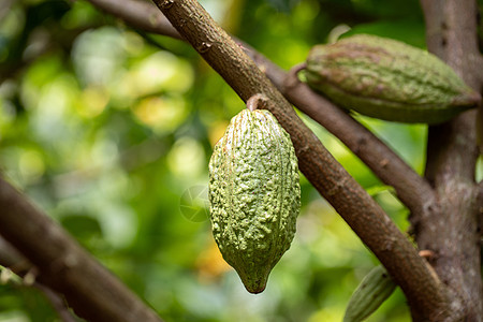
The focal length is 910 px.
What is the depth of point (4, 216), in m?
0.871
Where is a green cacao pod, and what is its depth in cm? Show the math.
Position in the image: (254, 194)
Edge pixels: (252, 291), (254, 111)
Apparent size = sqrt((254 - 252)^2 + (291 - 111)^2) = 180 px
Real size: about 16.8 cm
Depth = focal length * real size / apparent size = 910 * 16.8 / 180 = 84.9 cm
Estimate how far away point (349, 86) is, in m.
1.088
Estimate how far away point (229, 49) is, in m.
0.865
